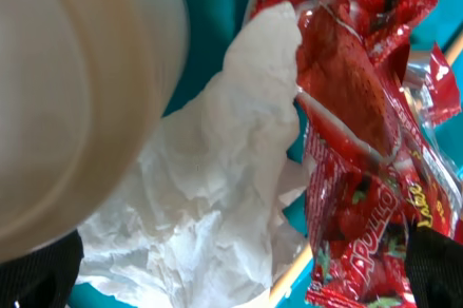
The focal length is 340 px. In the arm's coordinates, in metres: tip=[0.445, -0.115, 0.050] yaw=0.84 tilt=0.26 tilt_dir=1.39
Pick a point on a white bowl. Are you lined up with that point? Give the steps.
White bowl: at (47, 21)
Where the gripper would land: (214, 160)
Offset right in the picture ≈ -0.031 m
Offset up in the picture ≈ 0.059 m
Picture right, in the arm's axes = (cos(yaw), sin(yaw)) = (cos(0.84), sin(0.84)) = (0.667, 0.745)
Picture up, in the arm's axes = (-sin(yaw), cos(yaw)) = (-0.745, 0.667)
Move = offset right × picture right + offset up × picture up = -0.031 × (0.667, 0.745) + 0.059 × (-0.745, 0.667) = (-0.065, 0.016) m
New position = tip + move = (0.445, -0.115) + (-0.065, 0.016) = (0.380, -0.099) m
Distance to move = √((-0.065)² + 0.016²) = 0.067 m
Lined up (within 0.02 m)? 0.067 ≥ 0.02, so no
